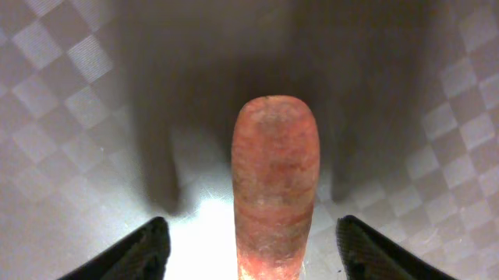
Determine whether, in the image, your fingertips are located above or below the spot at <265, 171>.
Below.
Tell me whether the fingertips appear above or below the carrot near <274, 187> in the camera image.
Below.
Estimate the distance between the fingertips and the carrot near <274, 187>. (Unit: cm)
3.1 centimetres.
